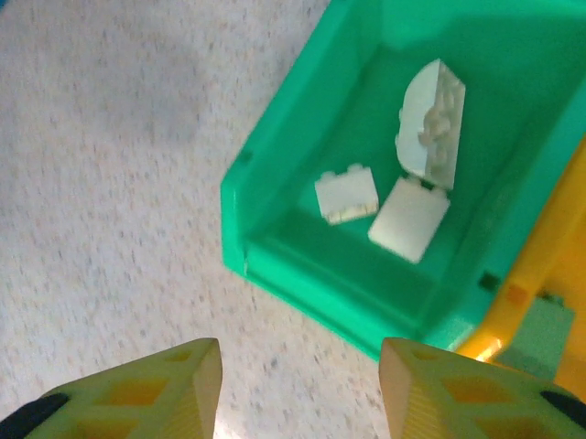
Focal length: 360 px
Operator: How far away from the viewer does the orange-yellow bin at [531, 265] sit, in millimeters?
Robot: From where the picture was taken, the orange-yellow bin at [531, 265] is about 127 millimeters away.
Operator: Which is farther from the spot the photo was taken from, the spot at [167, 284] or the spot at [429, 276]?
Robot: Measured from the camera, the farther of the spot at [167, 284] and the spot at [429, 276] is the spot at [167, 284].
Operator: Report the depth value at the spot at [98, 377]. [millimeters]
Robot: Relative to the camera, the spot at [98, 377] sits at a depth of 69 millimeters.
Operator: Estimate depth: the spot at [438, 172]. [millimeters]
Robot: From the lens, the spot at [438, 172] is about 195 millimeters away.
